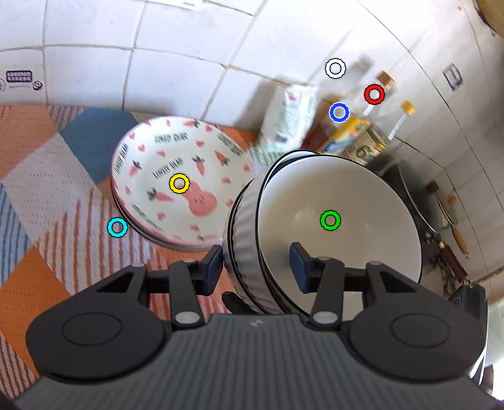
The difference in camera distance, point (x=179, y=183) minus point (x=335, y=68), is -5.3 centimeters.
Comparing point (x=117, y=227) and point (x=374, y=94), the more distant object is point (x=374, y=94).
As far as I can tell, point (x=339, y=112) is 41.4 centimeters from the camera.
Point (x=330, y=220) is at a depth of 19.0 centimeters.
